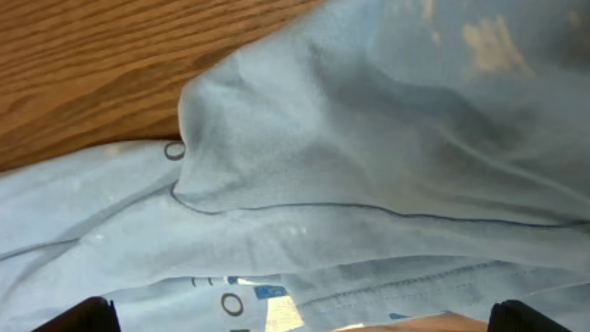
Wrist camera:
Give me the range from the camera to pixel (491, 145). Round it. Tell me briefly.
Looking through the camera, pixel (491, 145) is about 17cm away.
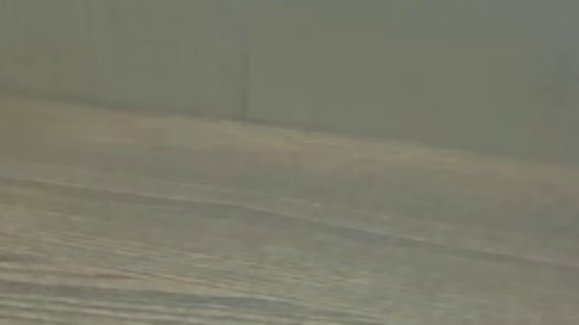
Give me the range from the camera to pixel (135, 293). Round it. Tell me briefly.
Looking through the camera, pixel (135, 293) is about 41cm away.
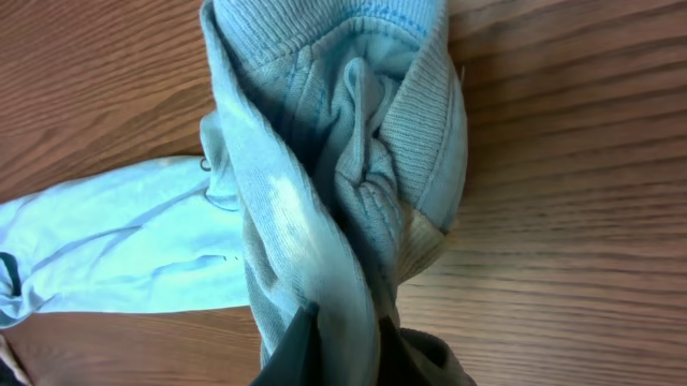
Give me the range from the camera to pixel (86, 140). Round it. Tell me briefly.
Looking through the camera, pixel (86, 140) is about 28cm away.
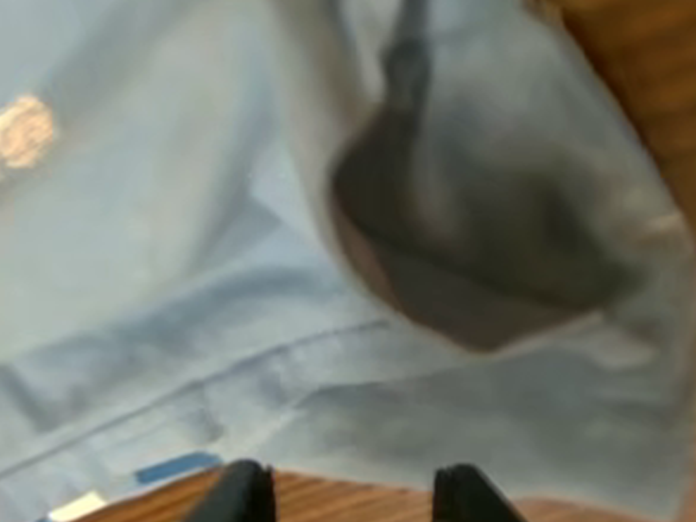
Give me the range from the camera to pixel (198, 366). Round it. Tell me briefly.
Looking through the camera, pixel (198, 366) is about 20cm away.
